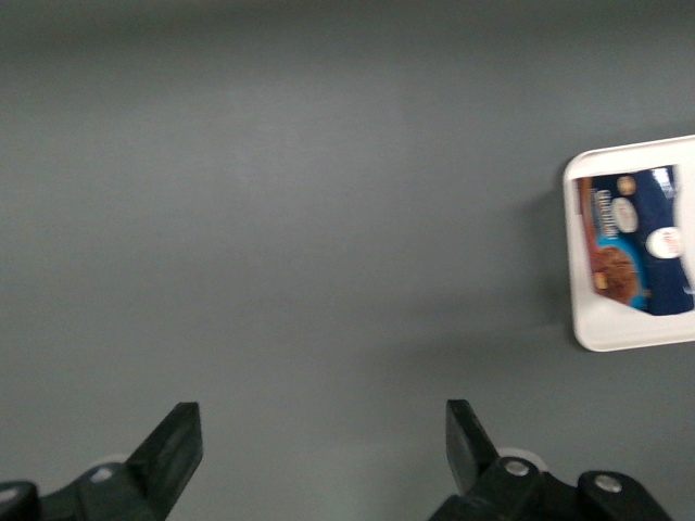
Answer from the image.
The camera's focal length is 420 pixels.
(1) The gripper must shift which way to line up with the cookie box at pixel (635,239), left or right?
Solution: Right
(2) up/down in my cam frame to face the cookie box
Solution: Up
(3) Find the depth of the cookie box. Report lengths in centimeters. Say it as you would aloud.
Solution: Forty-four centimetres
